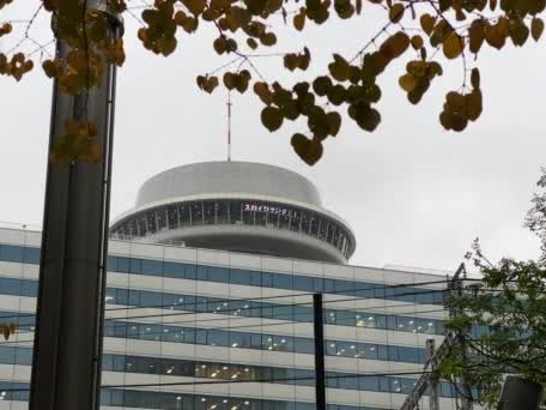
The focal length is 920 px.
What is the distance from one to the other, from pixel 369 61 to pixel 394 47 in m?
0.15

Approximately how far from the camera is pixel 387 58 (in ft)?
11.3

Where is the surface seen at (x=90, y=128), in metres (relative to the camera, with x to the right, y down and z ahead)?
(-0.79, -0.33, 3.98)

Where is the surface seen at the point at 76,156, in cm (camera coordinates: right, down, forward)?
(-82, -20, 379)

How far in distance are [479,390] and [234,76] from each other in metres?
12.7

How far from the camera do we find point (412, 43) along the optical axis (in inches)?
144

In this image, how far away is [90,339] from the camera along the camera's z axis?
637 cm

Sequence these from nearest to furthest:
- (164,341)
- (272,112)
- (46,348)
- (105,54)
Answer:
(272,112) < (105,54) < (46,348) < (164,341)

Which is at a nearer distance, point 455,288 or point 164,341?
point 455,288

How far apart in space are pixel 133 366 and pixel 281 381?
38.7 ft

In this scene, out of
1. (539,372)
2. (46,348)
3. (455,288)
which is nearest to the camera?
(46,348)

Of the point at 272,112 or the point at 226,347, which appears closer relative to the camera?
the point at 272,112

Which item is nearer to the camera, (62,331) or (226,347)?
(62,331)

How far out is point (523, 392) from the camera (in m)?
6.13

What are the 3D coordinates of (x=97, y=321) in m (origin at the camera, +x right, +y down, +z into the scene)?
(-1.25, 0.83, 6.51)

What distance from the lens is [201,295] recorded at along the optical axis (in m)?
76.3

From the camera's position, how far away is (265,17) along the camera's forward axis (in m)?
4.16

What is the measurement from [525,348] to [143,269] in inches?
2415

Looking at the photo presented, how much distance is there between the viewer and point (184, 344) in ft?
241

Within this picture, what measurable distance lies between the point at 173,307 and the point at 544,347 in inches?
2456

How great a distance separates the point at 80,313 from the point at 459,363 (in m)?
9.91

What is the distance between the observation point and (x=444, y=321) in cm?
1679

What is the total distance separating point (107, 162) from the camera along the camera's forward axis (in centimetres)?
710
